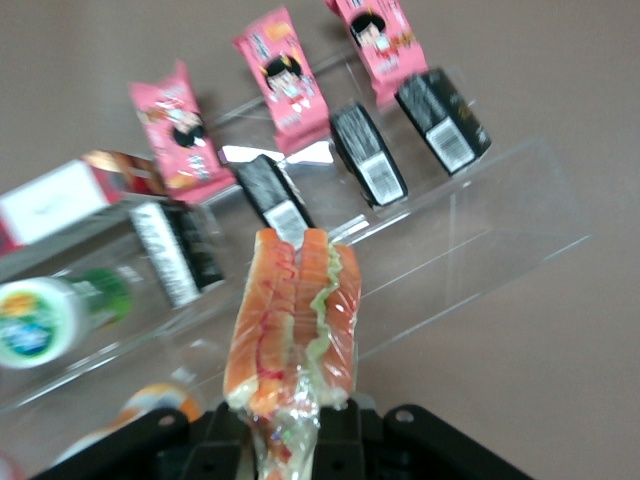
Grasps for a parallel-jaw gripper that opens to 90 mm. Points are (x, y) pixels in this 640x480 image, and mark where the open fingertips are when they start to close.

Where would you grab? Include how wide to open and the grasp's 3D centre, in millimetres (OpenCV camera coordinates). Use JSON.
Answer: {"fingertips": [[334, 180], [394, 149]], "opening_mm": 51, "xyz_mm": [30, -57, 291]}

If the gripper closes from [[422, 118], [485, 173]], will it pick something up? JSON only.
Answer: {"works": false, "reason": "finger_hits_object"}

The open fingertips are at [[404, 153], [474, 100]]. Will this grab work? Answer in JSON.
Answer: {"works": true}

